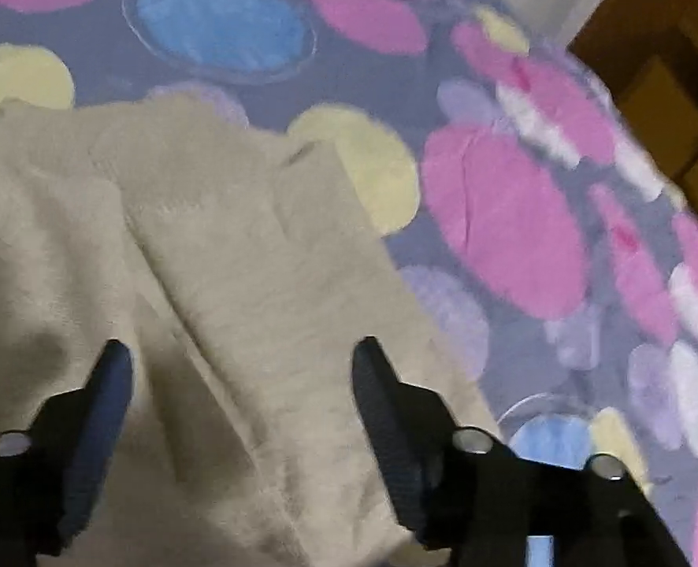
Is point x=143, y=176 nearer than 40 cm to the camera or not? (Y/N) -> Y
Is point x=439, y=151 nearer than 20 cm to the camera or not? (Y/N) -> N
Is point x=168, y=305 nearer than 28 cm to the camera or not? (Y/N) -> Y
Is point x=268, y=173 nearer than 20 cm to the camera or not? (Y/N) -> N
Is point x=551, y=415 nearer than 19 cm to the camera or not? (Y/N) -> N
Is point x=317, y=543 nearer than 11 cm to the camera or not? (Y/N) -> N
